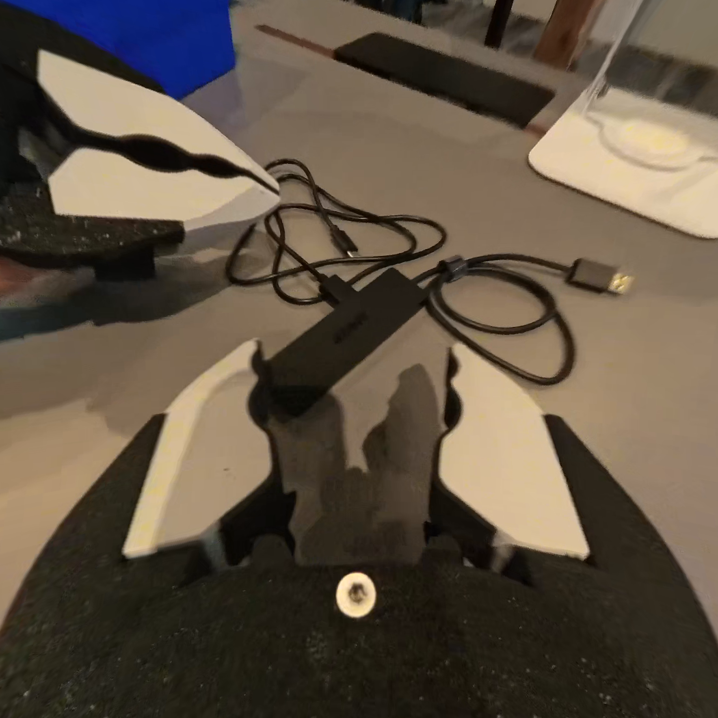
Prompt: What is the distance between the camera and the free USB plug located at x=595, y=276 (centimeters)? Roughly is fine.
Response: 22cm from the camera.

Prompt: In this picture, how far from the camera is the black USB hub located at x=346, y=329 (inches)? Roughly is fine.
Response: Looks like 7in.

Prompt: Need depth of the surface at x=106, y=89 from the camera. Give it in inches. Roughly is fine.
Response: Roughly 5in.

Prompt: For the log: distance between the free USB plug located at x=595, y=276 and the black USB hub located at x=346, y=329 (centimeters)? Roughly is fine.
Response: About 17cm apart.

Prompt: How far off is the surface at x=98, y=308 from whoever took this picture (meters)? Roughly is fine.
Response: Looks like 0.19m.

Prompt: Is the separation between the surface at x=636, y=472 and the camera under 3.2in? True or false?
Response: False.

